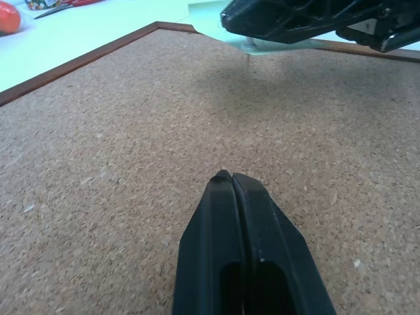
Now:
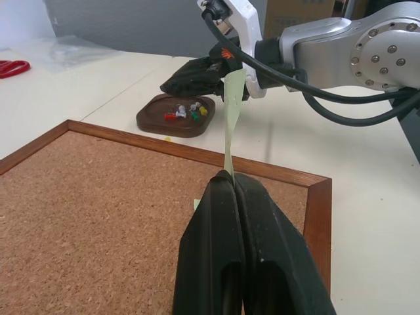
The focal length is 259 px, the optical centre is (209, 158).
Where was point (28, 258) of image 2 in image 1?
[145, 99]
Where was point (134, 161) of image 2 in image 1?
[228, 46]
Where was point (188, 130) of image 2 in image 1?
hidden
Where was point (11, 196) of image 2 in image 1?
[118, 66]
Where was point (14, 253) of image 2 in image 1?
[132, 96]
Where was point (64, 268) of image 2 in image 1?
[180, 105]
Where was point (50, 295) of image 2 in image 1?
[171, 120]
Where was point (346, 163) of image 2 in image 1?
out of view
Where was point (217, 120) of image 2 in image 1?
hidden
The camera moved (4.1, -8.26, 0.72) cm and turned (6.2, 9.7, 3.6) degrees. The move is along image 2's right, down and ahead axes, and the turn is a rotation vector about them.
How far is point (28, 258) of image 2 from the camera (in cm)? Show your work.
Same point in image 1: (145, 99)
Lens distortion: small
Without the rotation = (145, 99) rotated by (-6.2, -9.7, -3.6) degrees = (95, 131)
Shift in y = 131 - 258 = -127 px
Pixels from centre = 131 - 158 = -27 px
Depth = (focal length × move down - pixels from centre × move ahead) / shift = (259 × (-8.26) - (-27) × 0.72) / (-127) = (-2139.34 - (-19.44)) / (-127) = -2119.9 / (-127) = 16.7 cm
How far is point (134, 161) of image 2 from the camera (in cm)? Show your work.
Same point in image 1: (228, 46)
Lens distortion: small
Without the rotation = (228, 46) rotated by (-6.2, -9.7, -3.6) degrees = (178, 78)
Shift in y = 78 - 161 = -83 px
Pixels from centre = 78 - 158 = -80 px
Depth = (focal length × move down - pixels from centre × move ahead) / shift = (259 × (-8.26) - (-80) × 0.72) / (-83) = (-2139.34 - (-57.6)) / (-83) = -2081.74 / (-83) = 25.1 cm
